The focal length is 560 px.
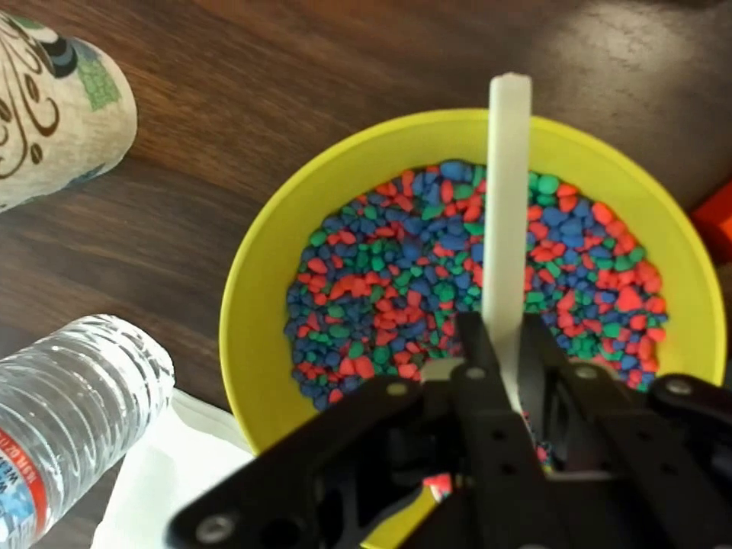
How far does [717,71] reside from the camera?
0.702ft

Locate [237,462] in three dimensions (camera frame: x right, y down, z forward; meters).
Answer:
(-0.065, 0.096, 0.288)

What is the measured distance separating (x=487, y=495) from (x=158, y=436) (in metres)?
0.250

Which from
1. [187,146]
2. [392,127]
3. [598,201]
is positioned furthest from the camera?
[187,146]

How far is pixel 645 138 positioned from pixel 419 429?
0.567 ft

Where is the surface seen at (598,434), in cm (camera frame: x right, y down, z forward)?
(4.3, 2.9, 10.0)

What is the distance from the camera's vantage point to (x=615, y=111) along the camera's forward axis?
0.734ft

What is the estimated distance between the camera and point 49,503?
19.7 cm

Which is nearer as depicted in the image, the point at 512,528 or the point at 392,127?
the point at 512,528

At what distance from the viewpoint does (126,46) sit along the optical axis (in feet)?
0.812

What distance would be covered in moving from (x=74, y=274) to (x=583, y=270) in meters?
0.236

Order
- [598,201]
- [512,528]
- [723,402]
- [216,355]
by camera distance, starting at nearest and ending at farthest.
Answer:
[512,528], [723,402], [598,201], [216,355]

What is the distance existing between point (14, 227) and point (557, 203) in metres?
0.250

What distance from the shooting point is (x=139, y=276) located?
0.908ft

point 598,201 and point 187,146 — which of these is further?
point 187,146

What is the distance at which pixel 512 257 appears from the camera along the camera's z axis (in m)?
0.151

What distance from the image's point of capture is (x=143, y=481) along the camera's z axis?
0.298 meters

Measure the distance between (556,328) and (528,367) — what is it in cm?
8.4

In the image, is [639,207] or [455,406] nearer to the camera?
[455,406]

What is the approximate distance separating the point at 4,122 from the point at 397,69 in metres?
0.139

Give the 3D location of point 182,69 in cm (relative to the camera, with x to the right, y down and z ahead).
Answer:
(-7.8, -8.8, 24.6)

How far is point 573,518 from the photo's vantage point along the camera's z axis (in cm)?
8.3

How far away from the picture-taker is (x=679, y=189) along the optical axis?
8.97 inches
